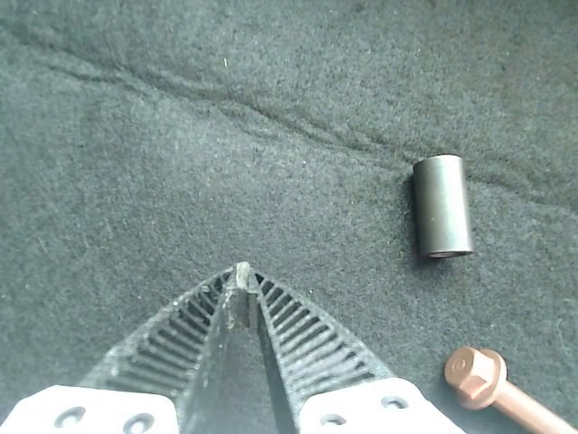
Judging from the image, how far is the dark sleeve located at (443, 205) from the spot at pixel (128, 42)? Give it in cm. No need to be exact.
12 cm
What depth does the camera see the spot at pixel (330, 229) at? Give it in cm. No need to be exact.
14 cm
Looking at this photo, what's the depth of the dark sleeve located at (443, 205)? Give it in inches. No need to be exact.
5 in
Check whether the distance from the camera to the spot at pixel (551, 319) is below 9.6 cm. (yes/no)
No
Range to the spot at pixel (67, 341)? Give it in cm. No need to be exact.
12 cm
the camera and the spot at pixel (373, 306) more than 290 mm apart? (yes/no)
No
